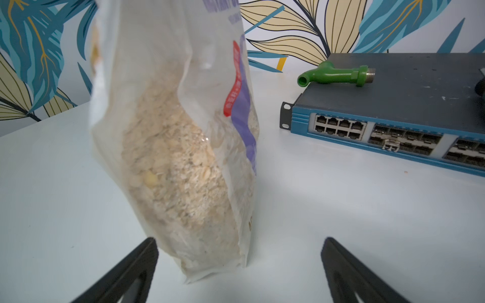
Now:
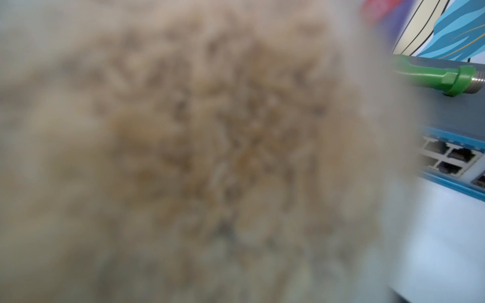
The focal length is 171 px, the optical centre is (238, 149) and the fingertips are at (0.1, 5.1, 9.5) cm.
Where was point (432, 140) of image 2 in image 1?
[341, 119]
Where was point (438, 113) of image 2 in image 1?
[349, 100]
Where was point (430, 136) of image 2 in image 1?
[339, 117]
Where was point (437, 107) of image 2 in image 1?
[350, 96]
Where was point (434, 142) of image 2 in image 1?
[343, 121]
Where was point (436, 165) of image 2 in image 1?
[347, 135]
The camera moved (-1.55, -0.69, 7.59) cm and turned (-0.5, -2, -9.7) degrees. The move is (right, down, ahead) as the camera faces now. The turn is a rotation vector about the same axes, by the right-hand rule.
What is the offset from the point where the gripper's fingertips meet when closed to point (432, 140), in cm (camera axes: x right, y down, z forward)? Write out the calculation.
Match in image 1: (341, 119)
Lens distortion: small
With the camera's turn undone = (341, 119) rotated by (0.5, 2, 9.7) degrees = (353, 136)
Disparity in x = 353 − 432 = -79 px
Pixels from centre = 353 − 238 = 115 px
Depth = (focal length × move right − pixels from centre × move ahead) ÷ disparity = (171 × (-1.55) − 115 × 7.59) ÷ (-79) = (-265.05 − 872.85) ÷ (-79) = -1137.9 ÷ (-79) = 14.4 cm
Right of the camera ≈ 16.5 cm
Down from the camera ≈ -0.7 cm
Offset = (right, down, depth) − fingertips = (16.5, -0.7, 14.4) − (0.1, 5.1, 9.5) = (16.4, -5.8, 4.9) cm
Between the fingers? no
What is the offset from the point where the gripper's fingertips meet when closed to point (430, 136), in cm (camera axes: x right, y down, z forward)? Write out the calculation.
Match in image 1: (339, 117)
Lens distortion: small
With the camera's turn undone = (339, 117) rotated by (0.5, 2, 9.7) degrees = (352, 133)
Disparity in x = 352 − 430 = -78 px
Pixels from centre = 352 − 238 = 114 px
Depth = (focal length × move right − pixels from centre × move ahead) ÷ disparity = (171 × (-1.55) − 114 × 7.59) ÷ (-78) = (-265.05 − 865.26) ÷ (-78) = -1130.31 ÷ (-78) = 14.5 cm
Right of the camera ≈ 16.4 cm
Down from the camera ≈ -1.0 cm
Offset = (right, down, depth) − fingertips = (16.4, -1.0, 14.5) − (0.1, 5.1, 9.5) = (16.3, -6.1, 5.0) cm
Between the fingers? no
